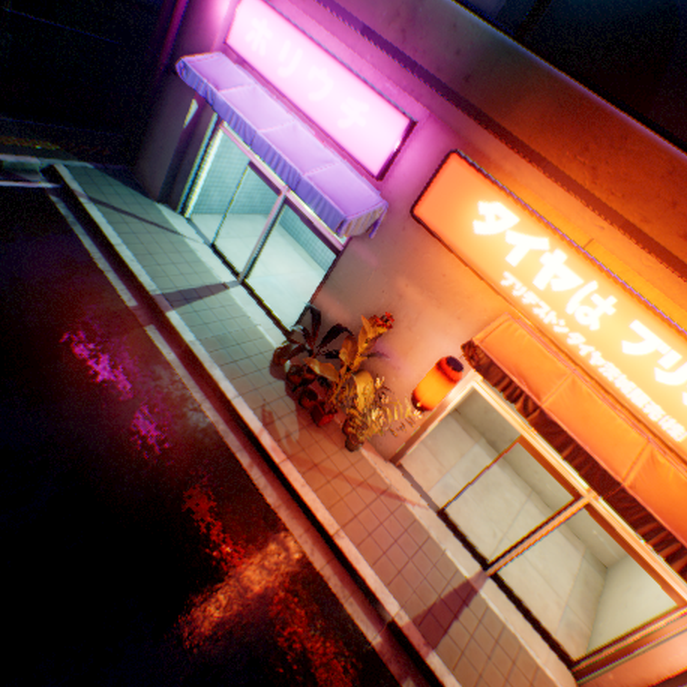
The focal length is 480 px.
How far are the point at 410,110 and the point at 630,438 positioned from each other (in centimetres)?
598

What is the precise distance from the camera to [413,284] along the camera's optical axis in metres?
8.02

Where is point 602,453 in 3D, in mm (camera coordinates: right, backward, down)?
(3374, -6176, 1416)

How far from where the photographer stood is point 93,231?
10004 millimetres

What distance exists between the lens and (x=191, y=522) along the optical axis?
6.94 metres

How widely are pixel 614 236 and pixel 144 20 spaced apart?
26951 mm

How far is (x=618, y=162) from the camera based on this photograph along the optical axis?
555 centimetres

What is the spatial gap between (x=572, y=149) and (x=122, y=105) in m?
11.8

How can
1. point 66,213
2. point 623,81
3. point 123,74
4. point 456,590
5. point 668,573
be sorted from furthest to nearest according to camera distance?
point 123,74 → point 66,213 → point 456,590 → point 668,573 → point 623,81

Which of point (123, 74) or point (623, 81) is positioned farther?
point (123, 74)

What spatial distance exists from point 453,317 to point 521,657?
5.32 metres

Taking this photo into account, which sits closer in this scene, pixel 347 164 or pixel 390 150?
pixel 390 150

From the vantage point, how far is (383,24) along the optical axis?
7.02 metres

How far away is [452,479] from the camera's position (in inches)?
384

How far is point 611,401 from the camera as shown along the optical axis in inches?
265

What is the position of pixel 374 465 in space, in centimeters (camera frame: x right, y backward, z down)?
(59, -899, 219)

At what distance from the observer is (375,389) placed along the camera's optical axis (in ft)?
29.5

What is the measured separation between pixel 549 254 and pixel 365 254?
3260 mm

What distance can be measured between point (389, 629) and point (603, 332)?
514 cm

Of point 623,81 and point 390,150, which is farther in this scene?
point 390,150

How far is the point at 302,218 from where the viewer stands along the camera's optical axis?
31.0 ft

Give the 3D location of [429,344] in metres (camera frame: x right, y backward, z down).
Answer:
(1.48, -8.09, -0.01)

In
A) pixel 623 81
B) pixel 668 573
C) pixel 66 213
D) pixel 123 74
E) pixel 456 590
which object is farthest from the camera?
pixel 123 74
